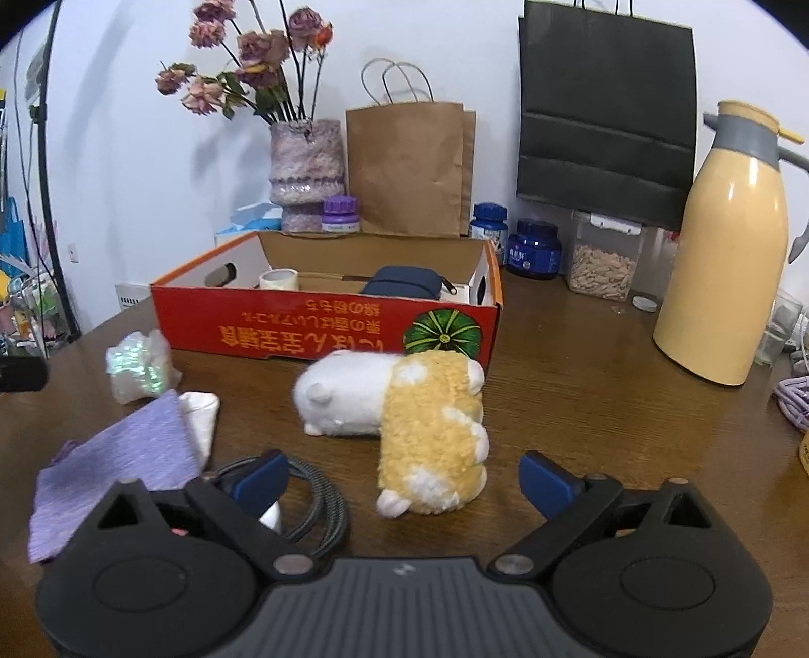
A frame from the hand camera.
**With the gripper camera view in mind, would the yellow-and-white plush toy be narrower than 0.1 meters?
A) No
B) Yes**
B

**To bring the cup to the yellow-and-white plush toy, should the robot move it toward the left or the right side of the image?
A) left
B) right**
B

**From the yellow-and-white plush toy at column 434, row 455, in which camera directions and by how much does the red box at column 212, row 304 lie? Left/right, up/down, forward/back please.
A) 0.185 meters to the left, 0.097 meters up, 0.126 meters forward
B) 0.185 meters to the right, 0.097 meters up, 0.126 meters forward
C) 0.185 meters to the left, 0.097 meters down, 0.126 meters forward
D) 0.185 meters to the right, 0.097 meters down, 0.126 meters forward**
A

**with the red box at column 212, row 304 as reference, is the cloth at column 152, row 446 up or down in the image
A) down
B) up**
A

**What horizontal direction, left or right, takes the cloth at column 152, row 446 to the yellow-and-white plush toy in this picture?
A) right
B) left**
A

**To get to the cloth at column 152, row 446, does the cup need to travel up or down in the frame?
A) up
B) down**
B

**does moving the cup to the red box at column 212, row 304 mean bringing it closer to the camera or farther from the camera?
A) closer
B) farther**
A

